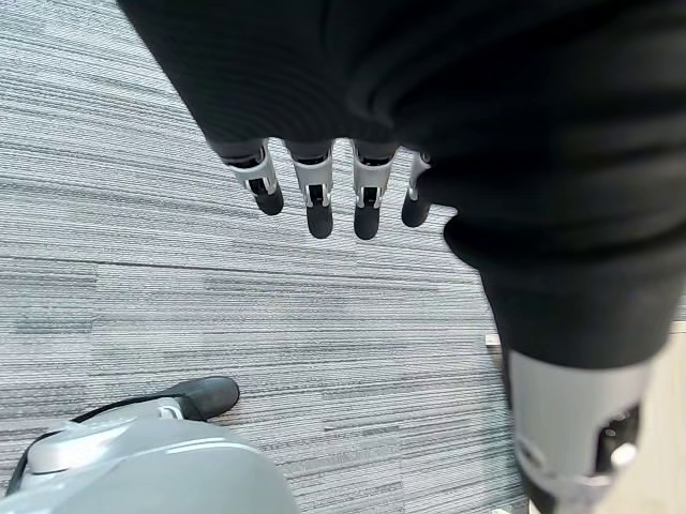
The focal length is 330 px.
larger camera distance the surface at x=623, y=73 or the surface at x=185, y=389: the surface at x=185, y=389
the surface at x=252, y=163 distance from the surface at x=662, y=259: 0.105 meters
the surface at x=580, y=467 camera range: 0.067 meters
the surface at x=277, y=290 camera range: 0.569 meters
